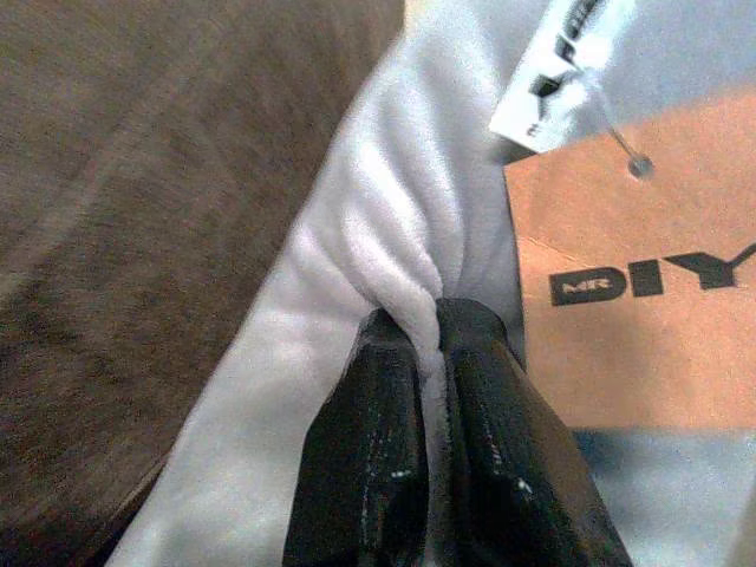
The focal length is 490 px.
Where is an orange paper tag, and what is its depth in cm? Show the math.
Location: (638, 271)
Edge pixels: (630, 126), (630, 425)
Apparent size = 425 − 126 = 299 px
Physical size ≈ 5.2 cm
Depth = focal length × physical size / apparent size = 490 × 5.2 / 299 = 8.5 cm
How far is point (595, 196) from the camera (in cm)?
8.7
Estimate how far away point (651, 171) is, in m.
0.083
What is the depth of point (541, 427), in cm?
6.5
